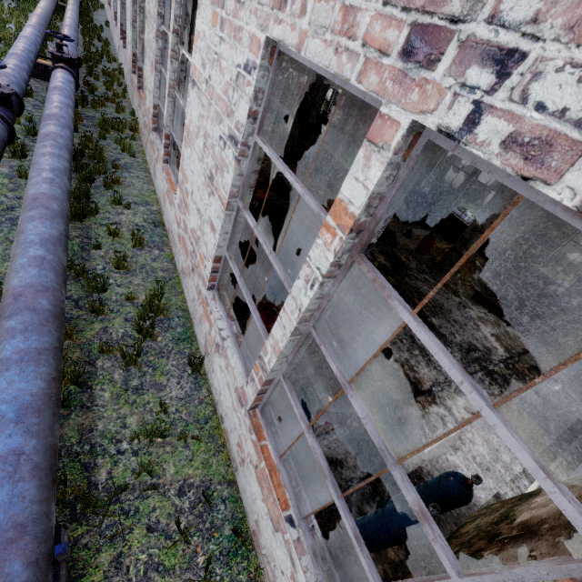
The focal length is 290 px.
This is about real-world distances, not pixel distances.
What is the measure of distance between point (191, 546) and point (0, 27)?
19.3 m

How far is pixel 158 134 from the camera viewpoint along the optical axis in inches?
316

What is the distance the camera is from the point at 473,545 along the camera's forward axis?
3.35 m

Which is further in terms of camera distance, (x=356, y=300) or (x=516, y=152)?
(x=356, y=300)

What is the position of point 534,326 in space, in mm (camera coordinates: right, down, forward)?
(8536, 1229, 10211)

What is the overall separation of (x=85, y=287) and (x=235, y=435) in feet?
12.2

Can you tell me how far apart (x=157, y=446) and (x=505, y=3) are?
15.8 ft

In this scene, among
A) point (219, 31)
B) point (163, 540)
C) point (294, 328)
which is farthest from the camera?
point (219, 31)

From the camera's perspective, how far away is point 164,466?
12.0ft

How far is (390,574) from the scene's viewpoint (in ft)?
11.8

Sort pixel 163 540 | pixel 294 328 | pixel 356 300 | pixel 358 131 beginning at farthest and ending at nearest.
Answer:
1. pixel 358 131
2. pixel 356 300
3. pixel 163 540
4. pixel 294 328

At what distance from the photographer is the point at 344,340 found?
6.29 meters

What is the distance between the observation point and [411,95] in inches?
55.5

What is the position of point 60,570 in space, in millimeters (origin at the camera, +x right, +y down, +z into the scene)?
(-1951, 2367, 2463)

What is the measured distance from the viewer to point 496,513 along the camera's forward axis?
12.9 ft

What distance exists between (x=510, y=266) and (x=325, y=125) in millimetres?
13995

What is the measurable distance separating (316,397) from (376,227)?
154 inches

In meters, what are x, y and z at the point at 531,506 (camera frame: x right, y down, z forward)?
(2.90, 2.59, 3.51)

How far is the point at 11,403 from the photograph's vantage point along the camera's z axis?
251cm

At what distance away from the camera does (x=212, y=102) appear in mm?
3797

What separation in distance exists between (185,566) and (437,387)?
5390mm

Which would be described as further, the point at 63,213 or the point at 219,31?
the point at 63,213

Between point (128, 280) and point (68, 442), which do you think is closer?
point (68, 442)
